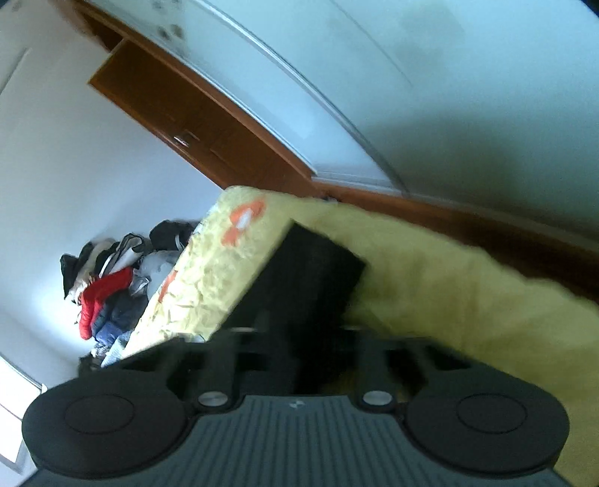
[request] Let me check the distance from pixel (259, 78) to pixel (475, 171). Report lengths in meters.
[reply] 0.71 m
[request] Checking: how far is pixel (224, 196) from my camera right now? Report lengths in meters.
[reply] 0.60 m
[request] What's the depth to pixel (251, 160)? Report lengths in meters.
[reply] 2.29 m
